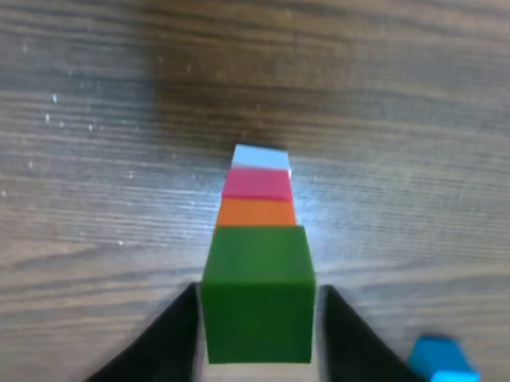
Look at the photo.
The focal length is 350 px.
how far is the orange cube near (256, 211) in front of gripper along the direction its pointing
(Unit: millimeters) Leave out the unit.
24
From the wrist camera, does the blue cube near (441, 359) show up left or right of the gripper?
right
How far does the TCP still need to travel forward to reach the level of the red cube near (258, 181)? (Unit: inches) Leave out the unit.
1.9
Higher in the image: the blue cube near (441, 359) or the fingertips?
the fingertips
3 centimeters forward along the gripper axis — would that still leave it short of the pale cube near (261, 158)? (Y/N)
Y
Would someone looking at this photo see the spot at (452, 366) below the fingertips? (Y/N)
Y
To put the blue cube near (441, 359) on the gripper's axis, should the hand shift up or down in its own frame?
down
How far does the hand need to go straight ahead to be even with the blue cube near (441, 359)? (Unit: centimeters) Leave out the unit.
6.5
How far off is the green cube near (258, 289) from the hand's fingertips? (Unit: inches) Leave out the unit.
0.8
